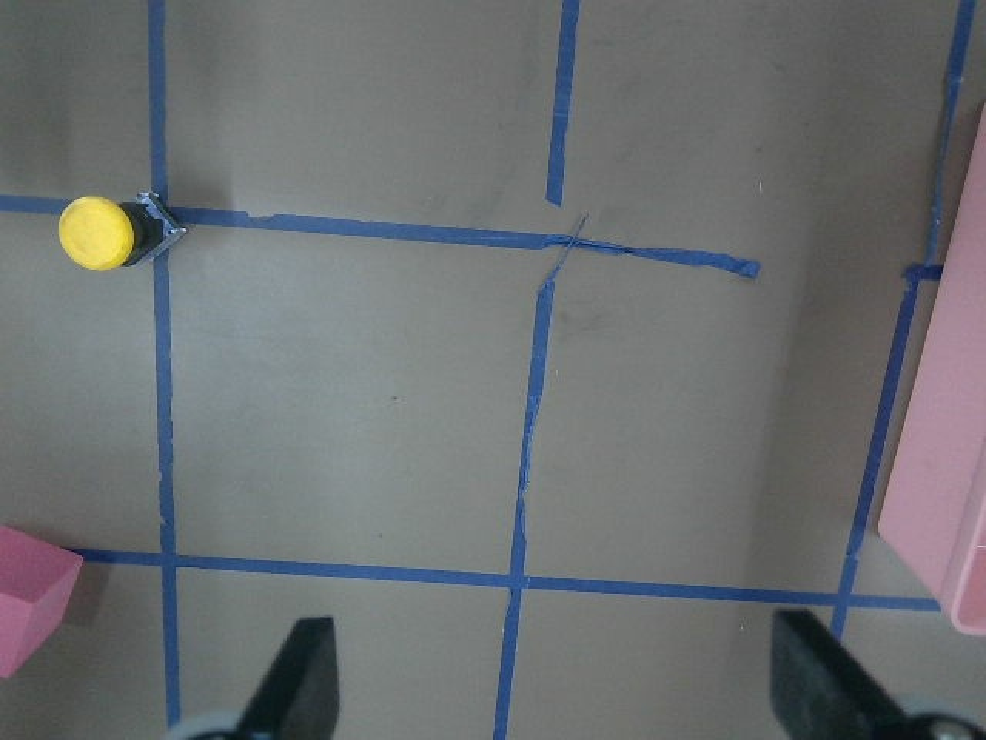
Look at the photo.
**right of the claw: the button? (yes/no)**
no

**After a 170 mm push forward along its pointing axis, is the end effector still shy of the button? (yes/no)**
yes

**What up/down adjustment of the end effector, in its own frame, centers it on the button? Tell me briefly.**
It's 108 mm up.

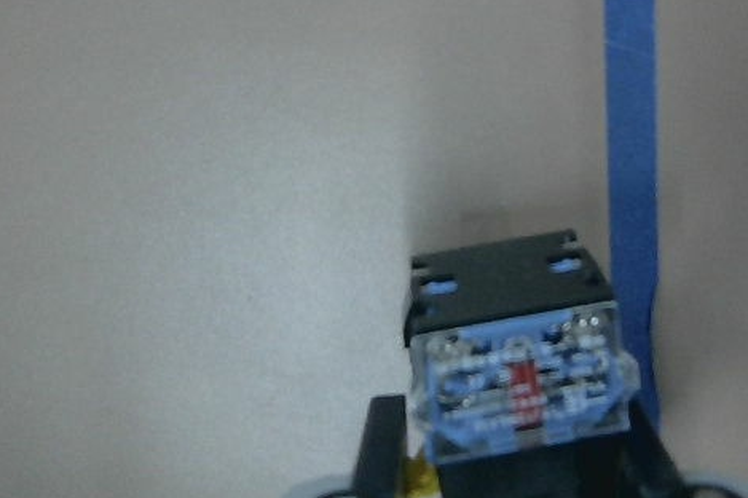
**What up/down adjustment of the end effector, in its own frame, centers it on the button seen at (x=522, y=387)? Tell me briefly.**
It's 27 mm up.

